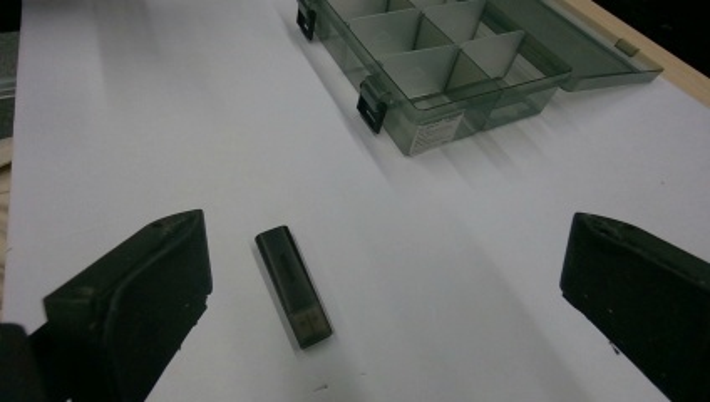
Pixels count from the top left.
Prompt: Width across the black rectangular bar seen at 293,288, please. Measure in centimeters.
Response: About 1.6cm across.

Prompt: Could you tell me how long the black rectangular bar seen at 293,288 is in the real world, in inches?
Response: Estimated 2.4in.

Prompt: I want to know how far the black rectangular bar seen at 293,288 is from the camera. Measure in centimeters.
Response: Estimated at 17.6cm.

